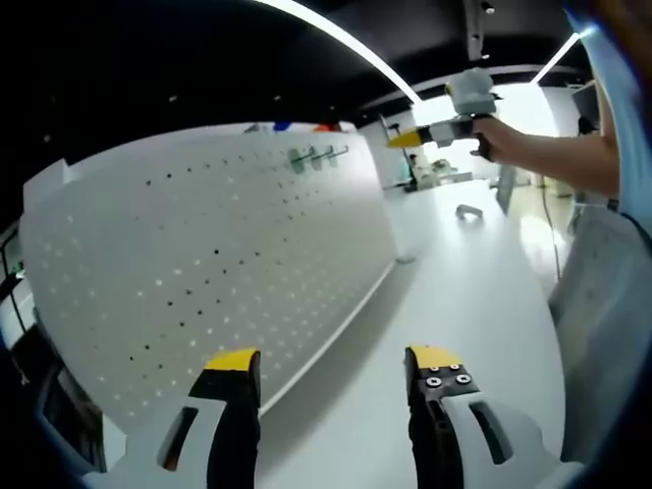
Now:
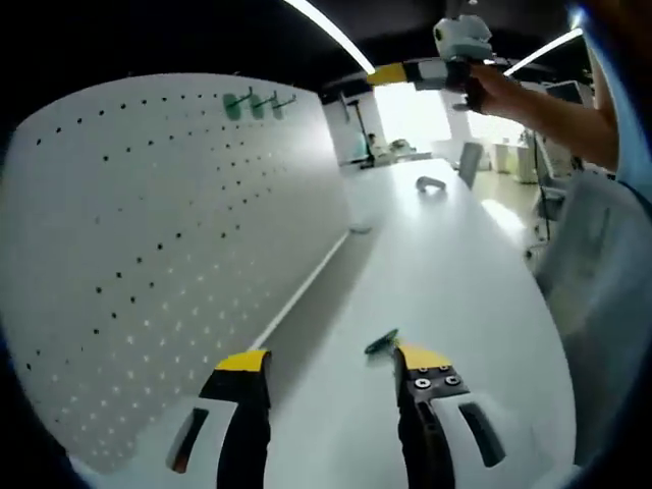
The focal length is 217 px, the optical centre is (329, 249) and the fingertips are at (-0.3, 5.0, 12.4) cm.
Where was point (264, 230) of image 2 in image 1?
[319, 261]
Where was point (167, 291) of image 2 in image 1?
[230, 308]
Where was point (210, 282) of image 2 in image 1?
[267, 302]
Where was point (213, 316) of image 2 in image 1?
[268, 330]
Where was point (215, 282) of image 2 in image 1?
[271, 303]
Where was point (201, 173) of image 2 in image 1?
[264, 210]
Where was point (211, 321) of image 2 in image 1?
[265, 334]
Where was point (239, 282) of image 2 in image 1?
[293, 303]
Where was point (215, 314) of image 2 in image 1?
[270, 328]
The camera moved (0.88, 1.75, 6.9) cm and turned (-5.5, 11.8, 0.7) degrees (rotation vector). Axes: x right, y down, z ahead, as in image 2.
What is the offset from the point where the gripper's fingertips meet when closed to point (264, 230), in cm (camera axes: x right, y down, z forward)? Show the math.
Same point in image 1: (319, 261)
Lens distortion: too large to triangulate
Depth by eye ≈ 29.2 cm
Right of the camera ≈ -9.1 cm
Down from the camera ≈ -2.6 cm
Offset = (right, down, depth) - fingertips = (-9.1, -2.6, 29.2) - (-0.3, 5.0, 12.4) = (-8.8, -7.6, 16.8) cm
Between the fingers? no
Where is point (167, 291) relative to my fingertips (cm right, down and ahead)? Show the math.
Same point in image 1: (230, 308)
Lens distortion: too large to triangulate
Depth by eye ≈ 16.4 cm
Right of the camera ≈ -15.7 cm
Down from the camera ≈ 4.1 cm
Offset = (right, down, depth) - fingertips = (-15.7, 4.1, 16.4) - (-0.3, 5.0, 12.4) = (-15.4, -0.9, 4.0) cm
Between the fingers? no
